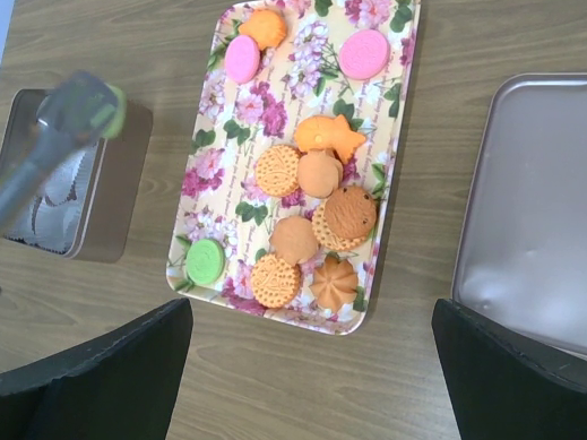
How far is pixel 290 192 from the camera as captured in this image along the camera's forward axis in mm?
390

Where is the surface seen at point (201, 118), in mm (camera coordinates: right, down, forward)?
(-92, -102, 456)

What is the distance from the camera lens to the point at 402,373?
12.95 inches

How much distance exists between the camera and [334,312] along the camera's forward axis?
358 millimetres

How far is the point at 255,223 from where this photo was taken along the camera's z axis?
411 mm

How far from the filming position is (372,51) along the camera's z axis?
37.0 cm

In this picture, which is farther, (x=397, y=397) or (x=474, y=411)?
(x=397, y=397)

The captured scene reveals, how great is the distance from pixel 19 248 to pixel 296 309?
0.43 meters

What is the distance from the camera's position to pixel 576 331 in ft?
0.90

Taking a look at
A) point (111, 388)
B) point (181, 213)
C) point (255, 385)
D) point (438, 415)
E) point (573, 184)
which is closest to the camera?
point (111, 388)

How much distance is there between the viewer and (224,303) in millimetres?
408

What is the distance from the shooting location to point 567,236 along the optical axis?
0.29 meters

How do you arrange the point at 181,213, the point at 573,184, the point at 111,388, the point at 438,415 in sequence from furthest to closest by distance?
the point at 181,213
the point at 438,415
the point at 573,184
the point at 111,388

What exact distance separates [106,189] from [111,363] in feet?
1.36

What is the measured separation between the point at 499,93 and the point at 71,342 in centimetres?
51.8

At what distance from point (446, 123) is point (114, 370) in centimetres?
31.0

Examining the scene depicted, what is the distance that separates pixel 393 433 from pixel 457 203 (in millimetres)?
182

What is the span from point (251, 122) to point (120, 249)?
0.690ft

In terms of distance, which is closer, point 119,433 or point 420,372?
point 119,433

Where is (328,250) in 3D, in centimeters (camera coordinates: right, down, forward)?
(2.9, 2.6, 36.8)

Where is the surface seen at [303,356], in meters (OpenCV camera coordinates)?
(0.009, 0.117, 0.372)

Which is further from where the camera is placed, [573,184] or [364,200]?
[364,200]

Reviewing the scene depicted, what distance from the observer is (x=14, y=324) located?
0.59 meters
